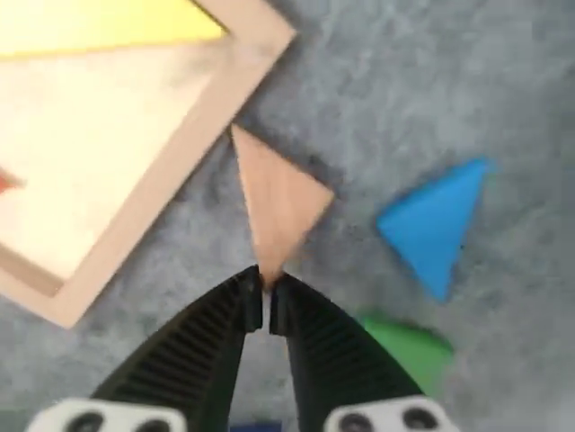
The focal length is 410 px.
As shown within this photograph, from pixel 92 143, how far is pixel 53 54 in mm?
25

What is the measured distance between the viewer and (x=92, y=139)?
11.6 centimetres

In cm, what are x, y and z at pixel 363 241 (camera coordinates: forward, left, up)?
(13.3, -2.6, -1.0)

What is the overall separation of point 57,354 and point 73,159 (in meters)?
0.083

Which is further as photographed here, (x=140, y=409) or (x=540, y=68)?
(x=540, y=68)

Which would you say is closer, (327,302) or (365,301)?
(327,302)

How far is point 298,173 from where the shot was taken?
0.113 metres

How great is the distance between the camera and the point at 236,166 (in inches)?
4.81

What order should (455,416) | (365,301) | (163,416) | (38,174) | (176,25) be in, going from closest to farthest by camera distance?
(163,416) → (176,25) → (38,174) → (365,301) → (455,416)

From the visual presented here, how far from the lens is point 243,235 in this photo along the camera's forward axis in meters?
0.133

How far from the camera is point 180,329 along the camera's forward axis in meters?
0.097

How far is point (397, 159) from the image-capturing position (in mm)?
119

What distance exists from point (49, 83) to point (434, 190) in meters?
0.109

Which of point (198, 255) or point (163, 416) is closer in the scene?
point (163, 416)

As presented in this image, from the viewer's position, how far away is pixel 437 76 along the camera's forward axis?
10.9 cm

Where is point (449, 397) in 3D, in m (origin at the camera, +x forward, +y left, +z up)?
(0.163, -0.066, -0.074)

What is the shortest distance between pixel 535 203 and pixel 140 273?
128 mm

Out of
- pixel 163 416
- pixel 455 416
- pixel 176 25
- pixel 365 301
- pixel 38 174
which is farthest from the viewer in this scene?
pixel 455 416

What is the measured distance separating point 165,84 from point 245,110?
0.87 inches

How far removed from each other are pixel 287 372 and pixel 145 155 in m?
0.098

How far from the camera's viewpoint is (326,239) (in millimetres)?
133

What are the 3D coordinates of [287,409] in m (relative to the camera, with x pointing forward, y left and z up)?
(0.168, -0.002, -0.081)

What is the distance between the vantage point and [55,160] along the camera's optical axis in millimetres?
120
